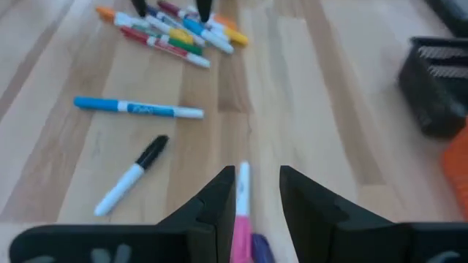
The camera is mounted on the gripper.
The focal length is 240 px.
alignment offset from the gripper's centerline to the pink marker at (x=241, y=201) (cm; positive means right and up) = [-0.5, -6.8]
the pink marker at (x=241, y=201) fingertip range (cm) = 9.8
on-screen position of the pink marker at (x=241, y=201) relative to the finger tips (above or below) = below
